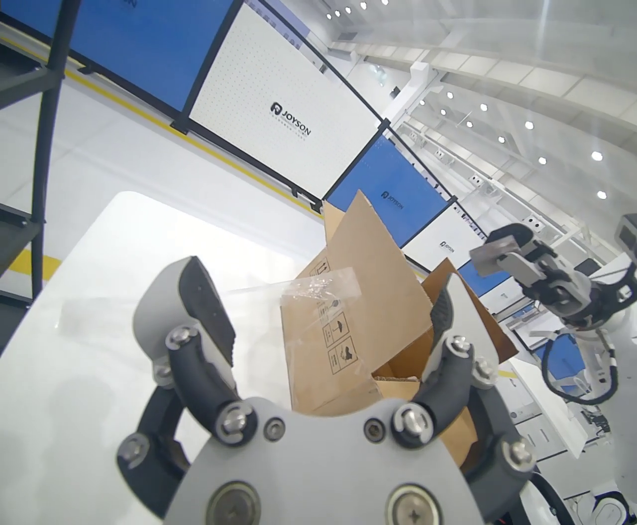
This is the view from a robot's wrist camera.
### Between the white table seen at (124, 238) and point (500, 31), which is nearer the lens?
the white table seen at (124, 238)

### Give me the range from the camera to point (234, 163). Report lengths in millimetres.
~2188 mm

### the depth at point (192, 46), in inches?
~63.3 in

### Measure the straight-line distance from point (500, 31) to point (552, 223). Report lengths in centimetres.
~454.1 cm

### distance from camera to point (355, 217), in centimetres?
~33.2 cm

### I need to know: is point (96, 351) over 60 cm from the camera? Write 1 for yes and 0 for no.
0

